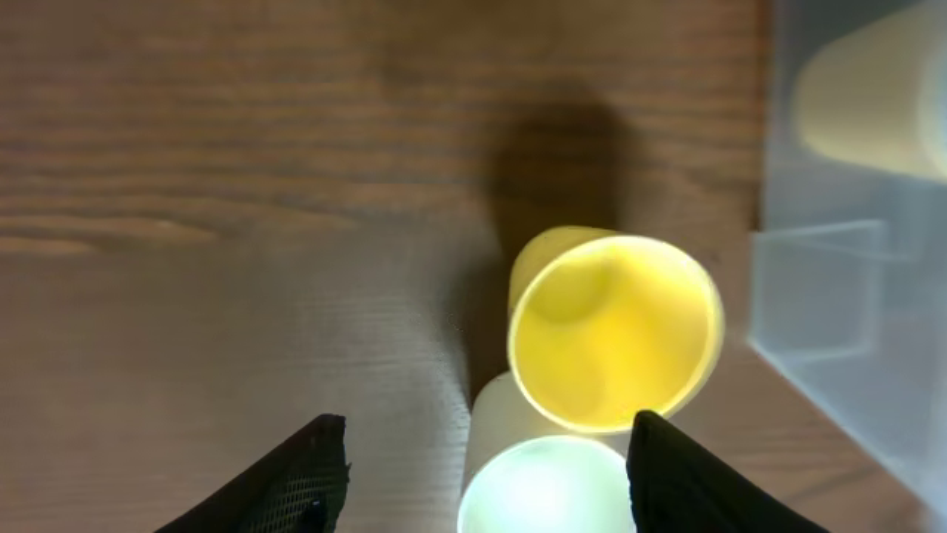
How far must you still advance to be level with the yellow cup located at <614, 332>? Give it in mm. 123 mm
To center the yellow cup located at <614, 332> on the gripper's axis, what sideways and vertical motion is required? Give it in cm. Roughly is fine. right by 7 cm and down by 6 cm
